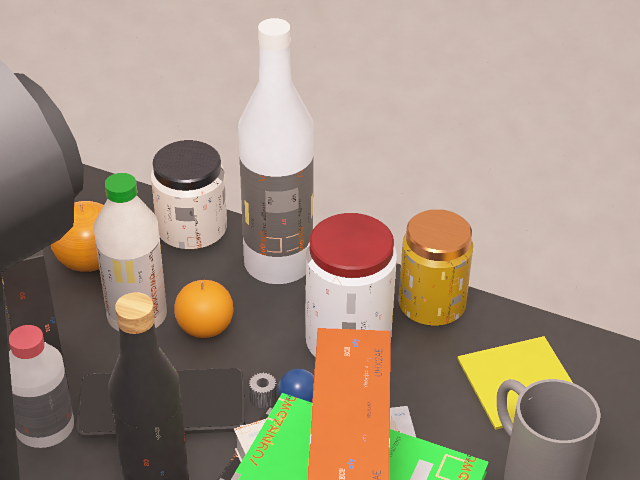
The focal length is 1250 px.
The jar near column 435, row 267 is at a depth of 1.2 m.
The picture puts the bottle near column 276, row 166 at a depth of 1.2 m.
